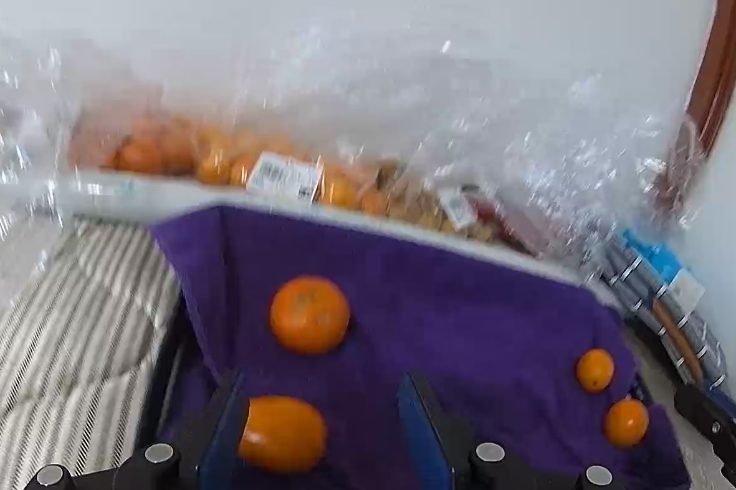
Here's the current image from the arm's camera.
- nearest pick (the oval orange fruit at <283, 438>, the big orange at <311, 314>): The oval orange fruit
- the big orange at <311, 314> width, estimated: 4.1 cm
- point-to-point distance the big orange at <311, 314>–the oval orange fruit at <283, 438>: 6.7 cm
